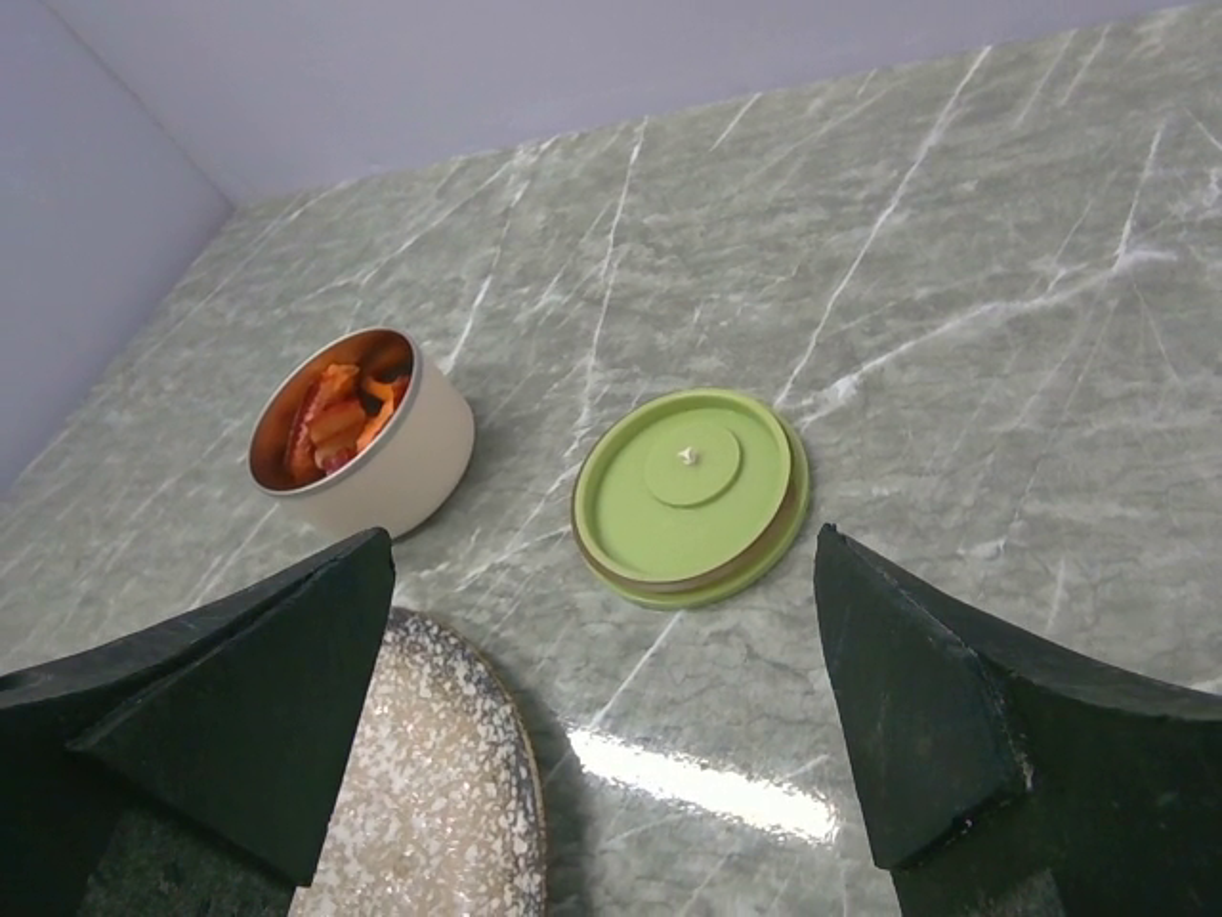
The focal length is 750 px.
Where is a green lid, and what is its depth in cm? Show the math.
Position in the image: (694, 488)
Edges: (596, 573), (784, 423)
Apparent span = sqrt((784 - 596)^2 + (573 - 423)^2) = 241 px
Physical span ≈ 10.8 cm
Distance from the camera = focal length * physical span / apparent span = 750 * 10.8 / 241 = 33.6 cm
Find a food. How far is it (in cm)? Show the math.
Position in the image: (346, 409)
Edges: (289, 476), (373, 375)
Apparent span = sqrt((373 - 289)^2 + (476 - 375)^2) = 131 px
Physical span ≈ 7.8 cm
Distance from the camera = focal length * physical span / apparent span = 750 * 7.8 / 131 = 44.7 cm
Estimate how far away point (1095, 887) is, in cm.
6.3
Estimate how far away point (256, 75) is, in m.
0.697
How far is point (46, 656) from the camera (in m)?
0.501
